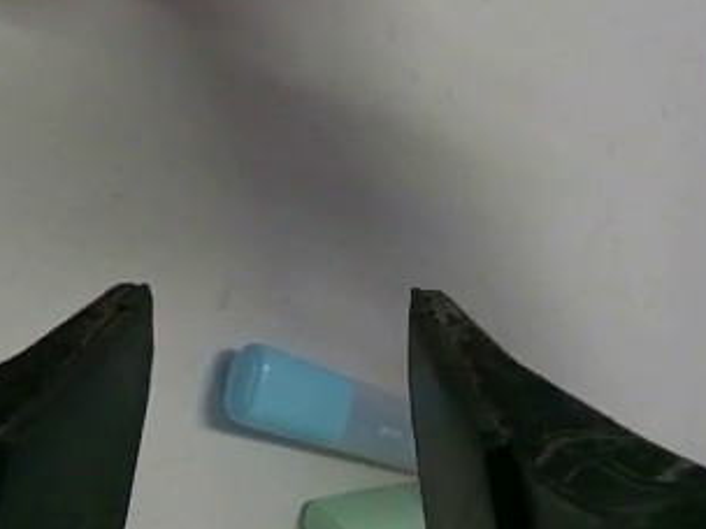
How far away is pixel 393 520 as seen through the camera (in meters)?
0.313

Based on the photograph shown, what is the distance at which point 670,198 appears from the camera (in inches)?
20.93

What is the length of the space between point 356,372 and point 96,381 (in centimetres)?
21.3

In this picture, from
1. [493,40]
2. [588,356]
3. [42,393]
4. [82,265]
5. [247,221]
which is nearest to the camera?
[42,393]

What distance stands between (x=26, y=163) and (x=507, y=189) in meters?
0.227

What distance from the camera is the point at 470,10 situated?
14.68 inches

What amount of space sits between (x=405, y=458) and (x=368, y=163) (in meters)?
0.106

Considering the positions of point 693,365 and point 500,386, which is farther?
point 693,365

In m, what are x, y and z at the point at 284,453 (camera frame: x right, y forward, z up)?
(-0.022, 0.295, -0.060)

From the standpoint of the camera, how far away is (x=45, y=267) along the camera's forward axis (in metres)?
0.229

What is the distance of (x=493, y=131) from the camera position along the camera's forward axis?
1.269 ft

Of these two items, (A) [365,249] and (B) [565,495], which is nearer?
(B) [565,495]

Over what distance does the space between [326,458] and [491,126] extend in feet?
0.522

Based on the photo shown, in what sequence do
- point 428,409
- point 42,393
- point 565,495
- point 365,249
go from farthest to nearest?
point 365,249
point 428,409
point 42,393
point 565,495

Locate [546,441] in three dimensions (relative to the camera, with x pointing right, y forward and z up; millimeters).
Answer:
(18, 86, -16)

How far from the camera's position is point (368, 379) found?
327 millimetres

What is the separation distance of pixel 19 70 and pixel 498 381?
0.547ft

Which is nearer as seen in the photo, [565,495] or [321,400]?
[565,495]

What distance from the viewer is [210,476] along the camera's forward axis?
0.272m

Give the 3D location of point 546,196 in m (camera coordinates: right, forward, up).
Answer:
(0.089, 0.423, 0.032)

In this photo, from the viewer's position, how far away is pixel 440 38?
1.171 feet

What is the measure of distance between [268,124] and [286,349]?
72 millimetres

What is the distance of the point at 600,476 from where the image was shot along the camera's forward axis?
75 millimetres
